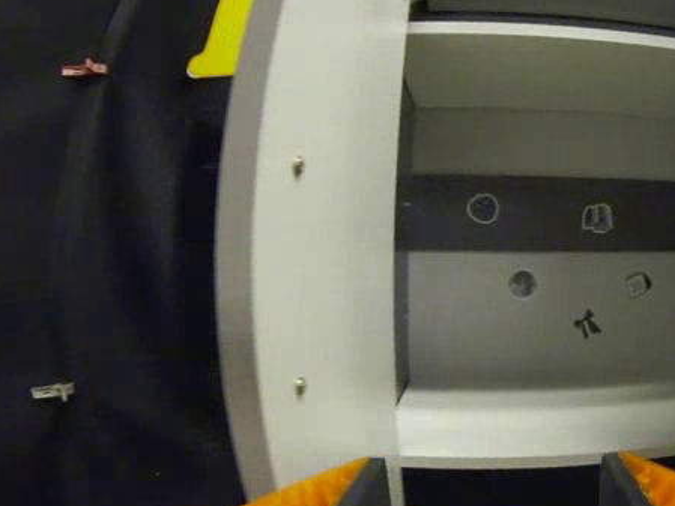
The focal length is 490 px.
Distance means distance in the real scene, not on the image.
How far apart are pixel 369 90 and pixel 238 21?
2.553 ft

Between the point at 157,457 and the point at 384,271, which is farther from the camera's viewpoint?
the point at 157,457

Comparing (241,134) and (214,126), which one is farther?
(214,126)

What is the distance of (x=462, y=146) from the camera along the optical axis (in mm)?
664

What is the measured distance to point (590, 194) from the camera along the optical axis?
60.7 centimetres

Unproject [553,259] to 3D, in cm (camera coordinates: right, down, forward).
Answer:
(30.2, 1.1, 62.6)

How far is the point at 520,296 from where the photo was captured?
0.64 meters

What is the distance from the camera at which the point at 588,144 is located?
1.999 ft

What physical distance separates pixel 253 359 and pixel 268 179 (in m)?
0.07

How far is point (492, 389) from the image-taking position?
59.5 cm

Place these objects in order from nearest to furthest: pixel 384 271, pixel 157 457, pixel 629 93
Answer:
pixel 384 271 → pixel 629 93 → pixel 157 457

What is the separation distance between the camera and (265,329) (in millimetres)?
165

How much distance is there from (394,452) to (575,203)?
46.8 centimetres

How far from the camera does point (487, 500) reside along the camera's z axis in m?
0.60

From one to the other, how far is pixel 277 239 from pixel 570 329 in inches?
22.92

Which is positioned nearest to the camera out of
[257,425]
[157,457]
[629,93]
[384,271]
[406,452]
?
[257,425]

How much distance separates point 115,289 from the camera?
2.896 feet

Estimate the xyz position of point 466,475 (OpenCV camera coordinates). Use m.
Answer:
(0.180, 0.409, 0.679)

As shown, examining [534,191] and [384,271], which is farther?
[534,191]

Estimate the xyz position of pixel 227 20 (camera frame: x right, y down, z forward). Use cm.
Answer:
(-27.0, -53.7, 89.8)

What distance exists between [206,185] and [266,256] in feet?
2.55

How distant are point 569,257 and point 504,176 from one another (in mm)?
163

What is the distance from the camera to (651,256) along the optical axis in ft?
1.91
